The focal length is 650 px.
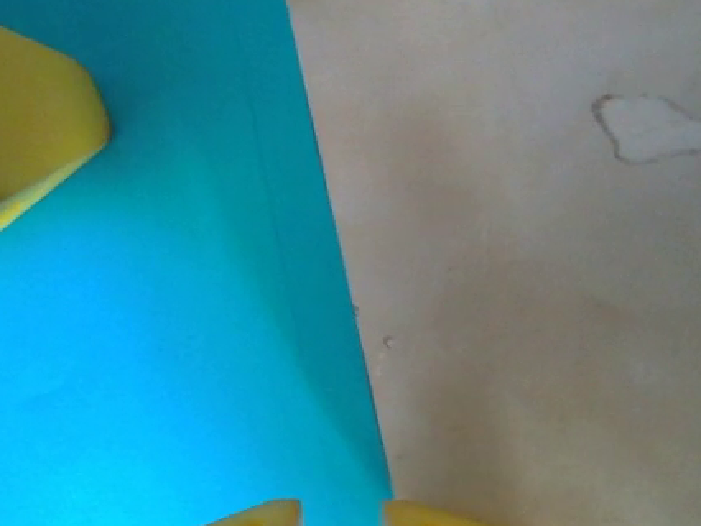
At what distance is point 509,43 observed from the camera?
0.076 m

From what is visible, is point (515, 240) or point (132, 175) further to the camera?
point (132, 175)

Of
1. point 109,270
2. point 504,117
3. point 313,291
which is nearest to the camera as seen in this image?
point 504,117

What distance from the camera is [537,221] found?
0.076 m

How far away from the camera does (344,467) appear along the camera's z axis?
0.332ft

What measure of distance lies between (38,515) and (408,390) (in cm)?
9.9

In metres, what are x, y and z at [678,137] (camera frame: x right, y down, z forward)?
(0.033, -0.013, 0.066)

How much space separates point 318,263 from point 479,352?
29 mm

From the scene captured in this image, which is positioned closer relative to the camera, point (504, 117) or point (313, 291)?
point (504, 117)

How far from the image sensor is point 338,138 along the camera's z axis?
9.5 cm

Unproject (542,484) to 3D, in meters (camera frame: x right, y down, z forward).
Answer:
(0.024, 0.028, 0.080)

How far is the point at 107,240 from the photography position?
4.74 inches

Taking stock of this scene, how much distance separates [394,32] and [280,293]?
0.043 metres

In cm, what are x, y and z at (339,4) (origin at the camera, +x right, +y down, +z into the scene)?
(-0.2, -3.6, 9.2)

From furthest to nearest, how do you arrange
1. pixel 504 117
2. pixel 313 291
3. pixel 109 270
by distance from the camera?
pixel 109 270 → pixel 313 291 → pixel 504 117

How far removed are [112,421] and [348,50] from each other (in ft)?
0.276

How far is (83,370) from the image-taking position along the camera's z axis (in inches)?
5.04

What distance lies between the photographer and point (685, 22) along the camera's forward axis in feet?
0.210

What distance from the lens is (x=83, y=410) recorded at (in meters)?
0.129

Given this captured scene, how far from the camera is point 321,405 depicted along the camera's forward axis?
102 millimetres

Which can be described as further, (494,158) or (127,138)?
(127,138)

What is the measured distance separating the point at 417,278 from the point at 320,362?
23 mm

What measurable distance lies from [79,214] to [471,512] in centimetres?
8.8
